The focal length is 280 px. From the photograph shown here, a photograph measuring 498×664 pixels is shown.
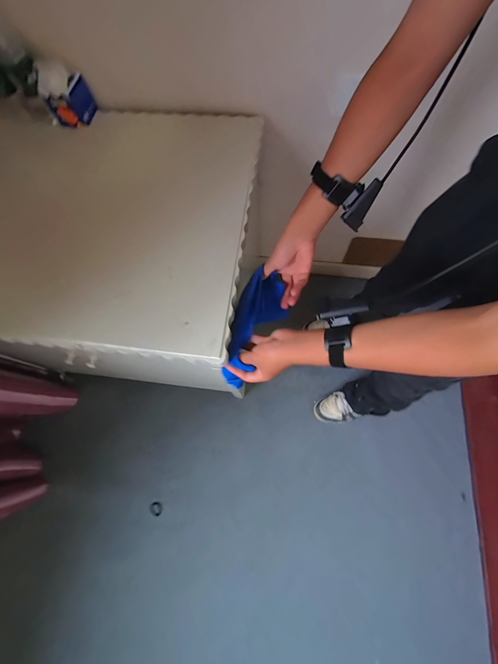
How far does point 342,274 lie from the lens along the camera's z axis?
3.824 feet

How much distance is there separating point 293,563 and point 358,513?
266 millimetres

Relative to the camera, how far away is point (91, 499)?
1.006 meters

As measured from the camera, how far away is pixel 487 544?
2.802ft

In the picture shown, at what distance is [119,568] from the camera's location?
894mm

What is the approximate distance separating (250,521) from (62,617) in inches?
24.83

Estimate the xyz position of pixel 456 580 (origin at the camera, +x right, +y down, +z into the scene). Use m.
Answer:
(0.634, 0.758, 0.858)

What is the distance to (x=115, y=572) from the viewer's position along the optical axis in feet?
2.913

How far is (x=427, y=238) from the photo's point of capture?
1.694 feet

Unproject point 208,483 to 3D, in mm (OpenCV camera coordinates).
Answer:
(-143, 534, 992)

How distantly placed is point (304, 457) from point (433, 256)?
29.31 inches

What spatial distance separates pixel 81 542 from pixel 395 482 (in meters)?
1.061

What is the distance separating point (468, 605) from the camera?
0.826 metres

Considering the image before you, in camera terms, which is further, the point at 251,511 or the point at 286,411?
the point at 286,411

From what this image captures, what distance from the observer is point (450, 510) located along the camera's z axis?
0.913m

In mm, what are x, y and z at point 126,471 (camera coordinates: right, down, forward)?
(-458, 520, 1050)

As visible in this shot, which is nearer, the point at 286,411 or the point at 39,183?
the point at 39,183

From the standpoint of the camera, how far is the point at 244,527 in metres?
0.918

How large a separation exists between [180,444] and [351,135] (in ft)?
3.446

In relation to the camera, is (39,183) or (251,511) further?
(251,511)

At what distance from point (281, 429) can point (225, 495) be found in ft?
0.968
